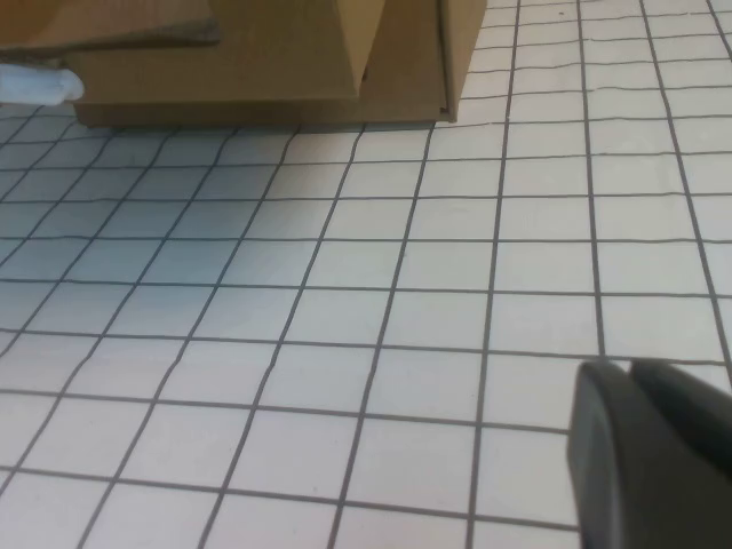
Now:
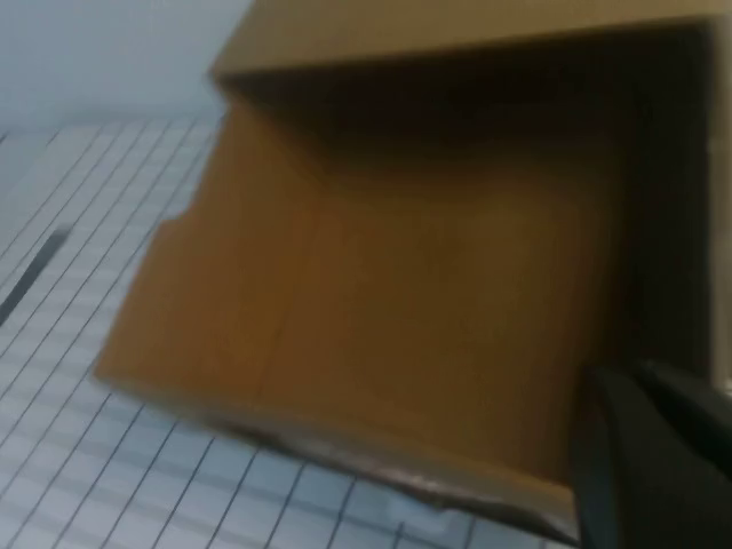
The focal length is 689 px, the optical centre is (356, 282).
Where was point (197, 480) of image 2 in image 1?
out of view
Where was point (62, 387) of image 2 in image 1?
out of view
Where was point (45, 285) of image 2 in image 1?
out of view
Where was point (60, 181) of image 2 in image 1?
out of view
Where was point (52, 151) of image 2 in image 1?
out of view
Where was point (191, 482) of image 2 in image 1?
out of view
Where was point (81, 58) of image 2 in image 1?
out of view
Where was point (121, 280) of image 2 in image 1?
out of view
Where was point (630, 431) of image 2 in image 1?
on the gripper
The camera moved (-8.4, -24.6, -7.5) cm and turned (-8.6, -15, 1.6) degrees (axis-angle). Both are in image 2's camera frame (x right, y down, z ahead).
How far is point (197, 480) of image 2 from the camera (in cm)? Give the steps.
Match in image 1: out of view, so can't triangulate
Depth by eye ≈ 58.6 cm
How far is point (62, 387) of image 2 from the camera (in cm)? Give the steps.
Match in image 1: out of view, so can't triangulate
Depth by eye ≈ 72.9 cm
